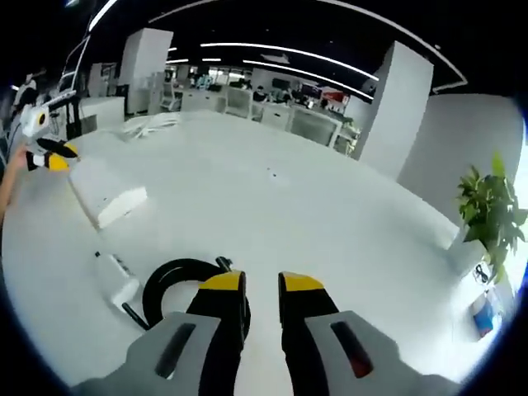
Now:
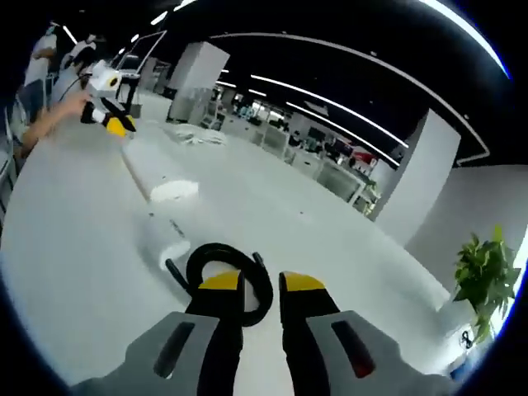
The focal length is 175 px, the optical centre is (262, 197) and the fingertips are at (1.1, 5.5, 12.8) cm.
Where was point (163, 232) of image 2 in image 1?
[109, 274]
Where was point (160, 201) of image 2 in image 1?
[110, 223]
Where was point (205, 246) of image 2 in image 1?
[157, 271]
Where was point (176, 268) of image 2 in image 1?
[132, 311]
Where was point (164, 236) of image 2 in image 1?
[111, 279]
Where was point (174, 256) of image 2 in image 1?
[128, 299]
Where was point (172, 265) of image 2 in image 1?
[129, 308]
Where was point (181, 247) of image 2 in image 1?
[131, 287]
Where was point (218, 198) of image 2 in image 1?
[173, 193]
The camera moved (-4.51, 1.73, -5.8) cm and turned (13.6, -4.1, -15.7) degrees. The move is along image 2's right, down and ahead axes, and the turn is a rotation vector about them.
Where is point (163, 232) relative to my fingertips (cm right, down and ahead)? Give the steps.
Match in image 1: (109, 274)
Lens distortion: too large to triangulate
Depth by eye ≈ 15.1 cm
Right of the camera ≈ -9.8 cm
Down from the camera ≈ 3.4 cm
From the fingertips = (right, down, depth) - fingertips = (-9.8, 3.4, 15.1) - (1.1, 5.5, 12.8) = (-10.9, -2.1, 2.3) cm
Between the fingers? no
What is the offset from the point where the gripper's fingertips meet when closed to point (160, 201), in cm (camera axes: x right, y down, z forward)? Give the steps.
Match in image 1: (110, 223)
Lens distortion: too large to triangulate
Depth by eye ≈ 23.8 cm
Right of the camera ≈ -15.8 cm
Down from the camera ≈ 0.7 cm
From the fingertips = (right, down, depth) - fingertips = (-15.8, 0.7, 23.8) - (1.1, 5.5, 12.8) = (-16.9, -4.8, 11.0) cm
Between the fingers? no
